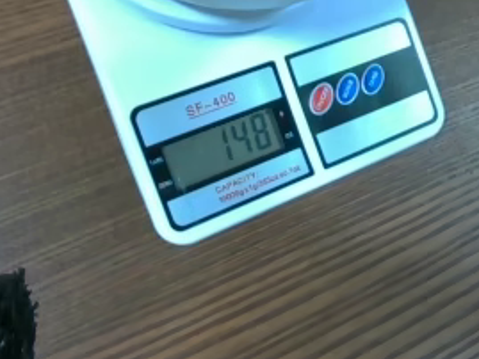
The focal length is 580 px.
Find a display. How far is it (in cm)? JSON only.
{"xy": [228, 146], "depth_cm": 25.5}
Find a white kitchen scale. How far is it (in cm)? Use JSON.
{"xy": [264, 98], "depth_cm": 26.2}
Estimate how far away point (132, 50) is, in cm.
24.5
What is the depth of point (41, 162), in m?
0.246
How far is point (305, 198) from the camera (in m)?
0.280
